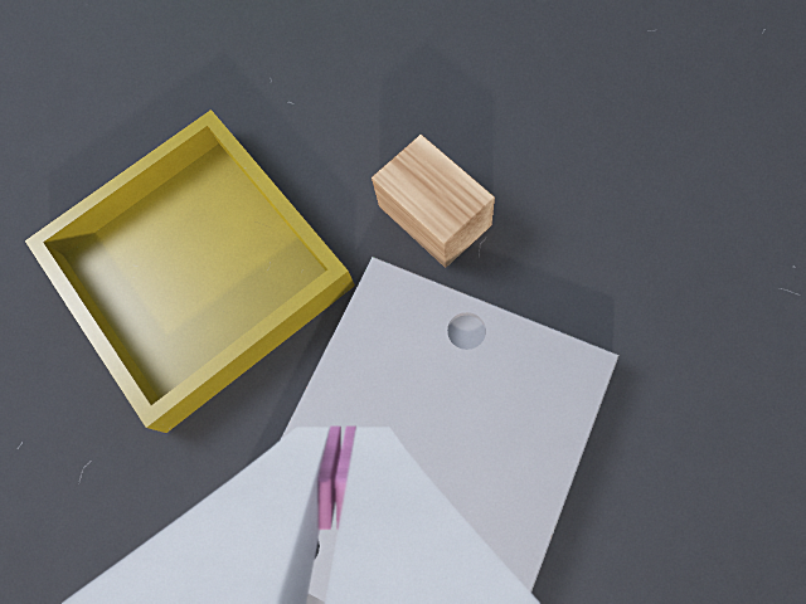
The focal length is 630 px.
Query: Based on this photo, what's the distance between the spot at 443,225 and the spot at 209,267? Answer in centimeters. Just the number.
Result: 10.1
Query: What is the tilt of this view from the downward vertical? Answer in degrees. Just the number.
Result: 19
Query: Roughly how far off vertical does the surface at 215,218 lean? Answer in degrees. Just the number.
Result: 90
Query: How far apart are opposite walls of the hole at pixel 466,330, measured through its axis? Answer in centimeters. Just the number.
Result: 1.5
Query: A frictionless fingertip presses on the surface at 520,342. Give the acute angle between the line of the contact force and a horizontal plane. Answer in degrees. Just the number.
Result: 90
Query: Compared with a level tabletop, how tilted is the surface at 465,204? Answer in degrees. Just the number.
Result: 0
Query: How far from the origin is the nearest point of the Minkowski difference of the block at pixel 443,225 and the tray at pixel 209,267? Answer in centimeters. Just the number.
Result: 3.0
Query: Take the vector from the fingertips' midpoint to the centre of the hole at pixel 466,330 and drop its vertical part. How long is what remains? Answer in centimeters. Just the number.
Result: 5.9
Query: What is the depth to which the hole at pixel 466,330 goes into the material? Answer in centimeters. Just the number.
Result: 0.4
